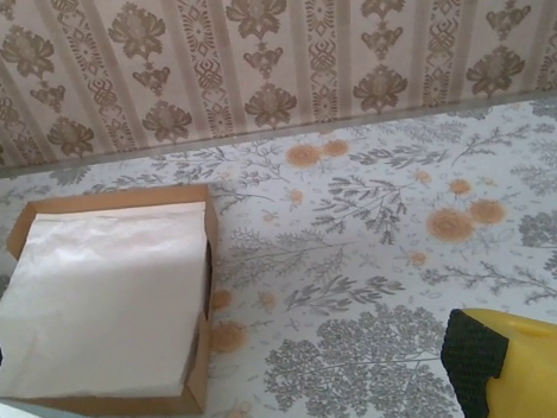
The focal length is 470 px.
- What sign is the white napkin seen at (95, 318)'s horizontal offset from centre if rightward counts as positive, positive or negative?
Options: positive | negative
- negative
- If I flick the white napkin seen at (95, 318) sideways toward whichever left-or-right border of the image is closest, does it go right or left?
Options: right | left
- left
